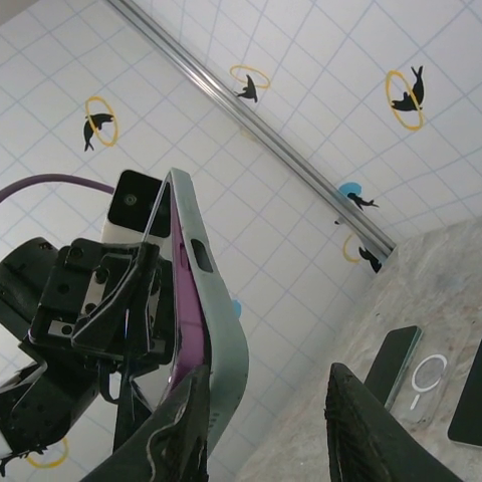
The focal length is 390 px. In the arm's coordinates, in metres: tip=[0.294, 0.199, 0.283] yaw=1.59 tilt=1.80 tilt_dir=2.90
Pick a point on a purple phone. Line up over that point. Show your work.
Purple phone: at (181, 301)
Where the gripper would land: below the picture
Offset right in the picture ≈ -0.007 m
Offset up in the picture ≈ 0.022 m
Picture right, in the arm's axes = (cos(yaw), sin(yaw)) = (cos(1.59), sin(1.59)) = (-0.019, 1.000)
Picture up, in the arm's axes = (-sin(yaw), cos(yaw)) = (-1.000, -0.019)
Move = offset right · picture right + offset up · picture up = -0.007 · (-0.019, 1.000) + 0.022 · (-1.000, -0.019) = (-0.022, -0.007) m
Goal = tip + move = (0.294, 0.199) + (-0.022, -0.007) = (0.272, 0.192) m
Length of the move = √((-0.022)² + (-0.007)²) = 0.023 m
Lined up before moving (within 0.02 m)? 0.023 ≥ 0.02, so no
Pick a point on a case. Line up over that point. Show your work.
Case: at (208, 301)
Where the gripper would land: below the picture
Offset right in the picture ≈ -0.002 m
Offset up in the picture ≈ 0.024 m
Picture right, in the arm's axes = (cos(yaw), sin(yaw)) = (cos(1.59), sin(1.59)) = (-0.019, 1.000)
Picture up, in the arm's axes = (-sin(yaw), cos(yaw)) = (-1.000, -0.019)
Move = offset right · picture right + offset up · picture up = -0.002 · (-0.019, 1.000) + 0.024 · (-1.000, -0.019) = (-0.024, -0.002) m
Goal = tip + move = (0.294, 0.199) + (-0.024, -0.002) = (0.270, 0.197) m
Length of the move = √((-0.024)² + (-0.002)²) = 0.024 m
Lined up before moving (within 0.02 m)? 0.024 ≥ 0.02, so no
